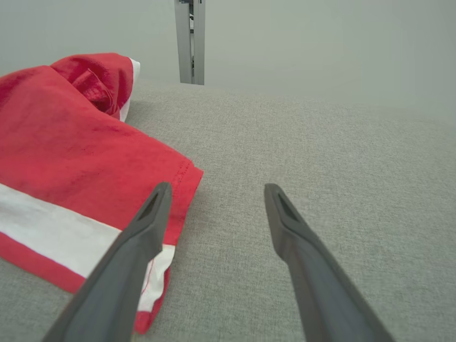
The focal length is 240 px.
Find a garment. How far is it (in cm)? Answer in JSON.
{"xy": [35, 172], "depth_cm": 18.7}
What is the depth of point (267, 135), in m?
0.281
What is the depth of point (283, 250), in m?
0.083
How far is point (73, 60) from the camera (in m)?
0.235
